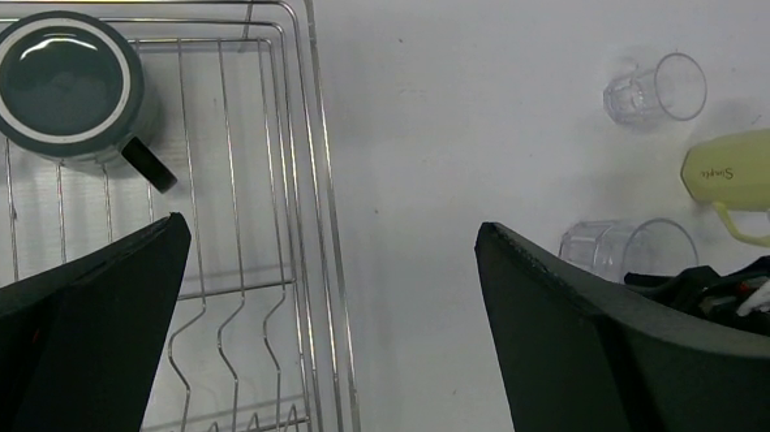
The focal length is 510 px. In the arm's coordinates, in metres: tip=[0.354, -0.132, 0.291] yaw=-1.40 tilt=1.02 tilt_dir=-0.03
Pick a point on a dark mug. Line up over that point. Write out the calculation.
Dark mug: at (64, 89)
Where the gripper would land: (239, 226)
Error right in the image ≈ -0.109 m
Error up in the image ≈ 0.075 m
Image right, in the arm's axes = (cos(yaw), sin(yaw)) = (cos(-1.40), sin(-1.40)) = (0.170, -0.985)
Image up, in the arm's axes = (-sin(yaw), cos(yaw)) = (0.985, 0.170)
Move = error right · image right + error up · image up = -0.109 · (0.170, -0.985) + 0.075 · (0.985, 0.170) = (0.055, 0.120) m
New position = tip + move = (0.354, -0.132) + (0.055, 0.120) = (0.409, -0.012) m
Length of the move = √(0.055² + 0.120²) = 0.132 m
Lined up to begin with (within 0.02 m)? 0.132 ≥ 0.02, so no
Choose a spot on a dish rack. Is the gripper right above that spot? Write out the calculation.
Dish rack: at (253, 397)
Where the gripper would land: (239, 226)
Error right in the image ≈ 0.015 m
Error up in the image ≈ -0.137 m
Image right, in the arm's axes = (cos(yaw), sin(yaw)) = (cos(-1.40), sin(-1.40)) = (0.170, -0.985)
Image up, in the arm's axes = (-sin(yaw), cos(yaw)) = (0.985, 0.170)
Move = error right · image right + error up · image up = 0.015 · (0.170, -0.985) + (-0.137) · (0.985, 0.170) = (-0.132, -0.038) m
New position = tip + move = (0.354, -0.132) + (-0.132, -0.038) = (0.222, -0.170) m
Length of the move = √((-0.132)² + (-0.038)²) = 0.137 m
Lined up (within 0.02 m)? 0.137 ≥ 0.02, so no
